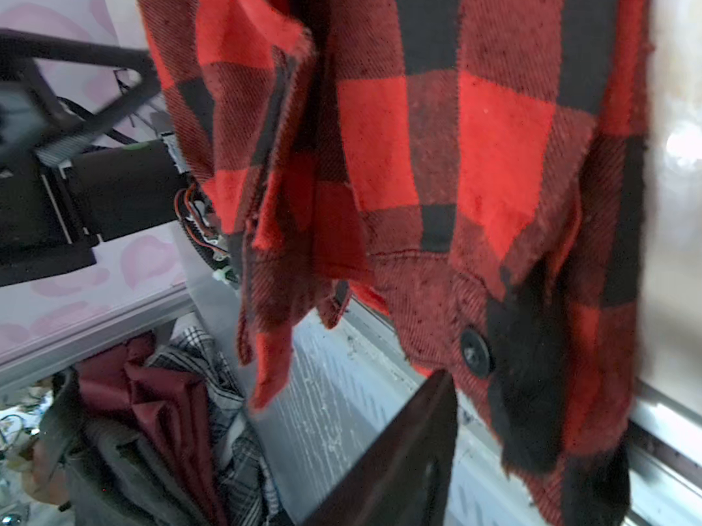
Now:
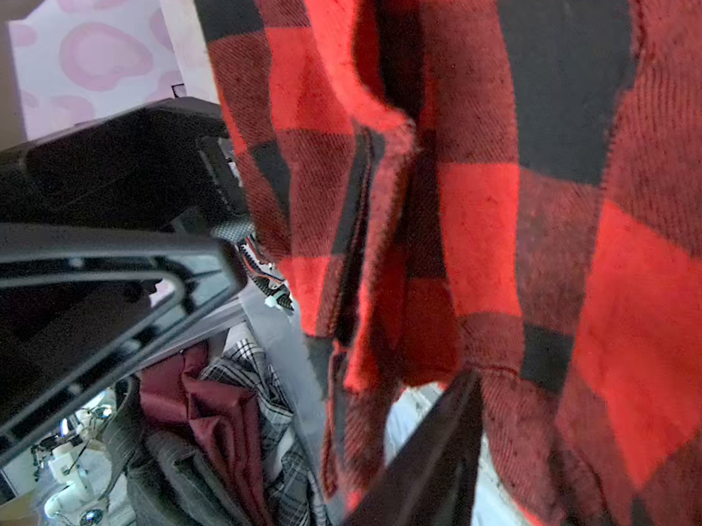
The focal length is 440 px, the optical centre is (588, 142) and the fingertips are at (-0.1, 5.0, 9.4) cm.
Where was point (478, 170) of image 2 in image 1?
[373, 85]
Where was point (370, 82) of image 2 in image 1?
out of view
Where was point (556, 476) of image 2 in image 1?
[454, 304]
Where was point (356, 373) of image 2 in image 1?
[262, 234]
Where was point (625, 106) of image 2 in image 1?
out of view
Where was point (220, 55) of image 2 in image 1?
out of view
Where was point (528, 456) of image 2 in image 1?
[432, 313]
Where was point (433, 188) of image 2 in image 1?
[335, 103]
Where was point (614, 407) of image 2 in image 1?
[487, 223]
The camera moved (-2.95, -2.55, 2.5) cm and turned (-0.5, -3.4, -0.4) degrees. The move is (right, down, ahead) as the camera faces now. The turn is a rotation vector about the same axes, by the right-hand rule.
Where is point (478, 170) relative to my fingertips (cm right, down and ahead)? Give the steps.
Same point in image 1: (373, 85)
Lens distortion: small
Without the rotation = (373, 85) rotated by (0.5, 3.4, 0.4) degrees = (405, 81)
Parallax in y = 81 - 170 = -89 px
Pixels from centre = 81 - 142 = -61 px
Depth = (focal length × move down - pixels from centre × move ahead) / parallax = (440 × (-2.55) - (-61) × 2.5) / (-89) = (-1122 - (-152.5)) / (-89) = -969.5 / (-89) = 10.9 cm
Right of the camera = (x - centre x) × depth / focal length = (478 - 588) × 10.9 / 440 = -2.7 cm
Down from the camera = (y - centre y) × depth / focal length = (170 - 142) × 10.9 / 440 = 0.7 cm
From the fingertips = (right, down, depth) - fingertips = (-2.7, 0.7, 10.9) - (-0.1, 5.0, 9.4) = (-2.6, -4.3, 1.5) cm
Between the fingers? no
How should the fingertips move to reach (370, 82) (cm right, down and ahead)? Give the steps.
Same point in image 1: out of view, so can't triangulate
Estimated depth ≈ 10.4 cm
Right of the camera = (x - centre x) × depth / focal length = (370 - 588) × 10.4 / 440 = -5.2 cm
Down from the camera = (y - centre y) × depth / focal length = (82 - 142) × 10.4 / 440 = -1.4 cm
From the fingertips = (right, down, depth) - fingertips = (-5.2, -1.4, 10.4) - (-0.1, 5.0, 9.4) = (-5.1, -6.4, 1.0) cm
Between the fingers? no
